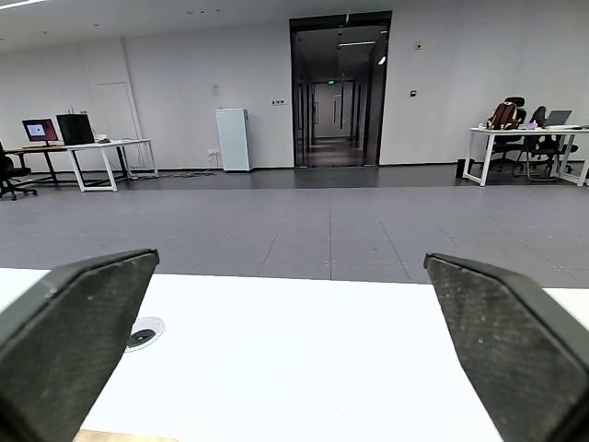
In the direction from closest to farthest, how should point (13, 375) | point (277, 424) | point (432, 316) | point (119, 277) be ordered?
point (13, 375) < point (119, 277) < point (277, 424) < point (432, 316)

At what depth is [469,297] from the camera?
74 millimetres

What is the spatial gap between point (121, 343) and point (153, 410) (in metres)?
0.19

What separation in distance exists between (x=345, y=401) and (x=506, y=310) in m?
0.20

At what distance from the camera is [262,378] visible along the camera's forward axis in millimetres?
244

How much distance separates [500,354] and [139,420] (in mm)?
249

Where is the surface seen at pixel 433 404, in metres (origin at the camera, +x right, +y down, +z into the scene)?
(0.108, 0.129, 0.216)

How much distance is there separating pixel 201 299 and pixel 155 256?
27.9 cm

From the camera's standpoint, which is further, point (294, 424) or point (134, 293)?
point (294, 424)

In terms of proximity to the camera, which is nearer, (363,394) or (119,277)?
(119,277)

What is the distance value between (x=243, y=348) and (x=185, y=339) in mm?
65

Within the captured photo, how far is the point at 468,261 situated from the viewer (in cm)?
7.8

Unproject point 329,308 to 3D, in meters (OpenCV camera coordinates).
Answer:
(0.042, 0.082, 0.327)

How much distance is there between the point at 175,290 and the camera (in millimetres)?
375

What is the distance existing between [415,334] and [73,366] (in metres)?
0.29

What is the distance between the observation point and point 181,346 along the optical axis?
0.925 ft

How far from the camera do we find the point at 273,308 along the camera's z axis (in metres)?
0.33

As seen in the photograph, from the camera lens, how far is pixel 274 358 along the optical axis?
26.4 cm

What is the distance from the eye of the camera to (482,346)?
0.227ft

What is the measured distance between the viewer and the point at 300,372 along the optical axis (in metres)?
0.25

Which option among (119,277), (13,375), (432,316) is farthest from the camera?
(432,316)

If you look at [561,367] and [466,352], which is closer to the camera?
[561,367]

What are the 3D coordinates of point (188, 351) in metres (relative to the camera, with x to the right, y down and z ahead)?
(-0.104, 0.112, 0.276)
